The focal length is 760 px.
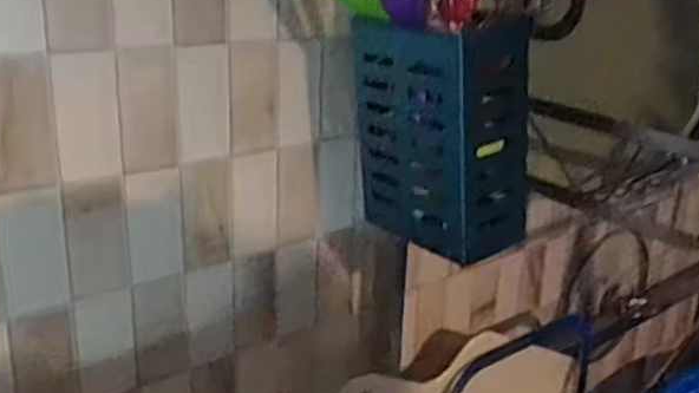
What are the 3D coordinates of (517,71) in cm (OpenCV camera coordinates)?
(8.8, -6.6, 39.8)

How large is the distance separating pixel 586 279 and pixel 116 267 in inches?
23.30

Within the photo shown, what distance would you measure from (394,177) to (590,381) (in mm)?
653

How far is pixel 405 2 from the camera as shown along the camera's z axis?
383 millimetres

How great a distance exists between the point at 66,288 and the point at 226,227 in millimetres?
111

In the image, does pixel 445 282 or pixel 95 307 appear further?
pixel 445 282

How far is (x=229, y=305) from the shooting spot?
1.791 feet

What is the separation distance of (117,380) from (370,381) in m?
0.17

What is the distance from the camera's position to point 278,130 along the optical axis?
20.78 inches

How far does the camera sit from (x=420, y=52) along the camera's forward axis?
1.274ft

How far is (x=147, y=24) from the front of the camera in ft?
1.48

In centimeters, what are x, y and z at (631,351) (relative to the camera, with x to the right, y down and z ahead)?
(37.9, 20.8, 100.6)

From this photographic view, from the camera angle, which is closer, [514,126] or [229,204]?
[514,126]

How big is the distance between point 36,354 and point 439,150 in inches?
10.58

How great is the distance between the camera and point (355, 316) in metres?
0.62

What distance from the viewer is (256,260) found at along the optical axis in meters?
0.55

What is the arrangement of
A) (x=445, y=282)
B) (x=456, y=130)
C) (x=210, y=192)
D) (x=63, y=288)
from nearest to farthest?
(x=456, y=130), (x=63, y=288), (x=210, y=192), (x=445, y=282)

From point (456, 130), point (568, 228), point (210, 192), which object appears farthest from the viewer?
point (568, 228)

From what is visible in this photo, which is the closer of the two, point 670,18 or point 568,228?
point 670,18

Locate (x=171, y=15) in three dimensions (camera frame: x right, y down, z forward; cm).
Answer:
(-10.5, -10.7, 45.7)

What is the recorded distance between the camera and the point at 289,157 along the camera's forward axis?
0.54 meters

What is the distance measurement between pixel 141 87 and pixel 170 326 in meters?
0.16

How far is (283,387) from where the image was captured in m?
0.60
